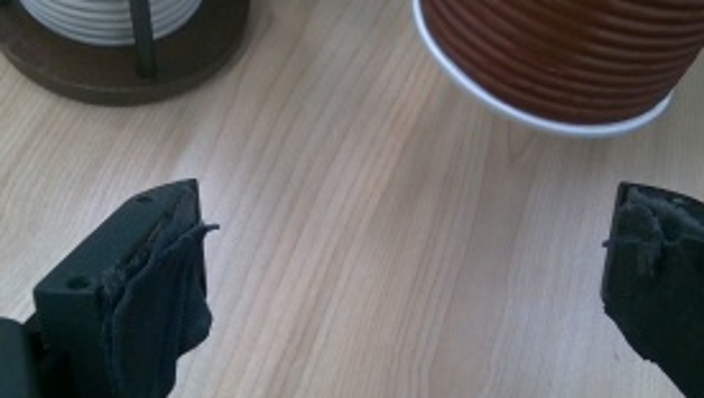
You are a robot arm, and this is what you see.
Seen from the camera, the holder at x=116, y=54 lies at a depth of twenty-two centimetres.
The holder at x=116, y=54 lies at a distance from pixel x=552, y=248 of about twenty centimetres.
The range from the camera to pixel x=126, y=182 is twenty-one centimetres.
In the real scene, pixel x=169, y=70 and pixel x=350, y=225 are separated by ten centimetres, point to point.
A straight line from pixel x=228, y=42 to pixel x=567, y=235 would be seventeen centimetres long.
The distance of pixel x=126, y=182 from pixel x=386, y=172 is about ten centimetres.
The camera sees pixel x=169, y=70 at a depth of twenty-two centimetres.
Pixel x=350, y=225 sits twenty-two centimetres from the camera.
